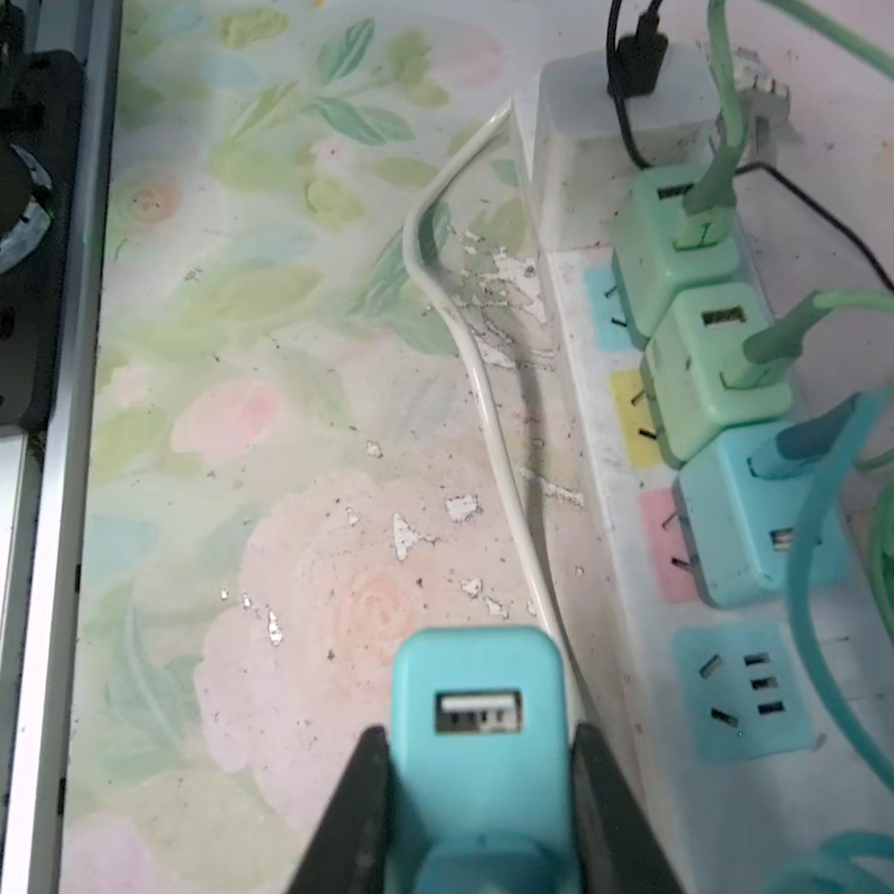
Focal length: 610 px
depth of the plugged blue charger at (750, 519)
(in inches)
around 6.1in
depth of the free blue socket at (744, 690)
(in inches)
around 7.1in
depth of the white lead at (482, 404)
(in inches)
around 9.8in
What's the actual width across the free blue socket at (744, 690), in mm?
around 33mm
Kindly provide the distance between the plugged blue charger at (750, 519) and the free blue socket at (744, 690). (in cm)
around 5.8cm
